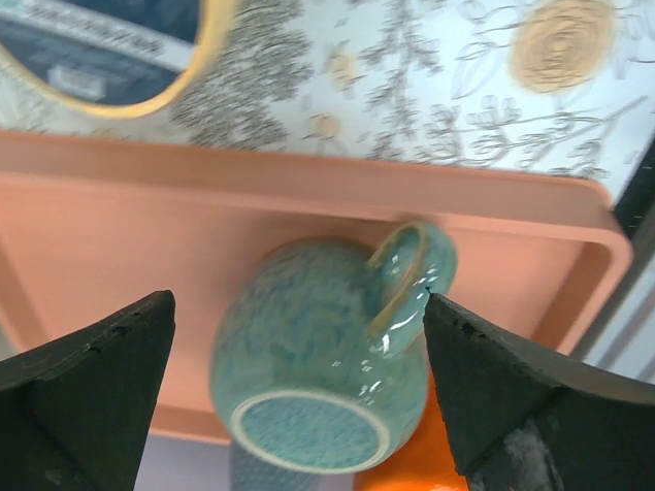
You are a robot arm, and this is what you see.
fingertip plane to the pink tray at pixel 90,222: 9.0 centimetres
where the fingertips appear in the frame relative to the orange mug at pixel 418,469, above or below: above
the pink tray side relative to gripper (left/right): left
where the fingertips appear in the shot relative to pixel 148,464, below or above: above
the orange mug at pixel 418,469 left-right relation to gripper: right
